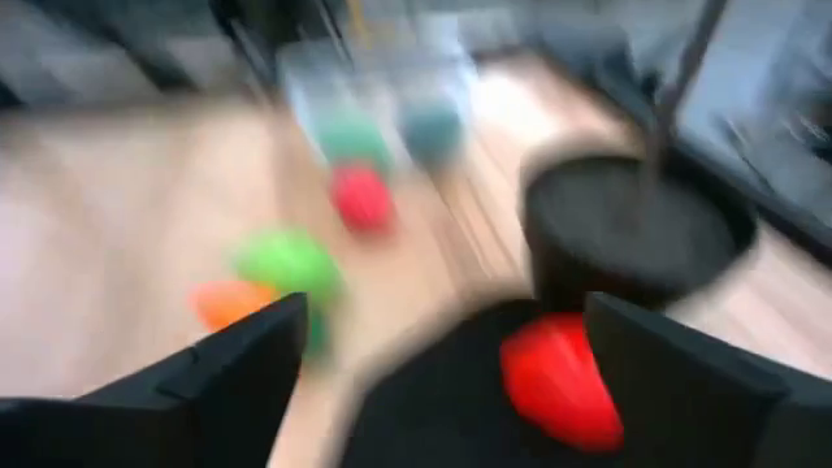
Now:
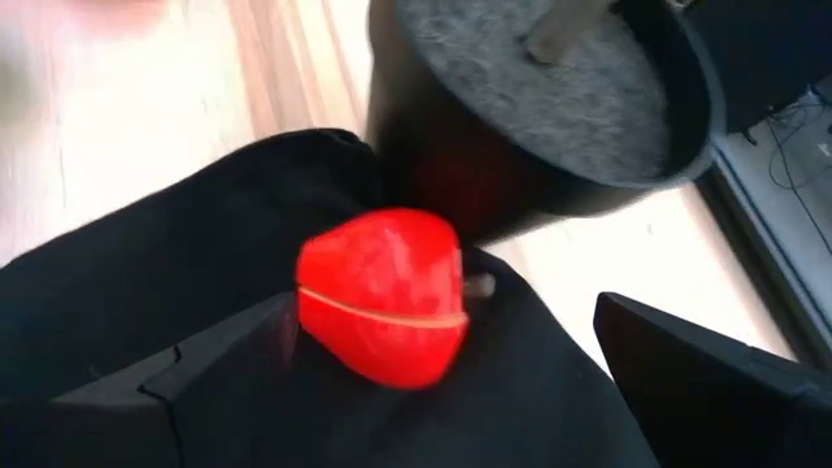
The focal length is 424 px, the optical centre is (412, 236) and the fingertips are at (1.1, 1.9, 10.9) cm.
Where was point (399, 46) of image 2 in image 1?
[541, 238]
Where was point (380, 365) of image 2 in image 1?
[575, 429]
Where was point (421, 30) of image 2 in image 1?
[550, 227]
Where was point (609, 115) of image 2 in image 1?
[682, 240]
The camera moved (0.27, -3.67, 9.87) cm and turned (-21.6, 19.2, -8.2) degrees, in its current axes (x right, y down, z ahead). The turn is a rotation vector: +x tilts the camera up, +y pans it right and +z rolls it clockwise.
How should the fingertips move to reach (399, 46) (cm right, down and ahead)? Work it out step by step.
Match in image 1: (541, 238)
Lens distortion: too large to triangulate
Depth by eye ≈ 11.0 cm
Right of the camera = (x - centre x) × depth / focal length = (399 - 412) × 11.0 / 424 = -0.3 cm
Down from the camera = (y - centre y) × depth / focal length = (46 - 236) × 11.0 / 424 = -4.9 cm
Offset = (right, down, depth) - fingertips = (-0.3, -4.9, 11.0) - (1.1, 1.9, 10.9) = (-1.4, -6.8, 0.1) cm
Would closing now pinch that exact spot? no
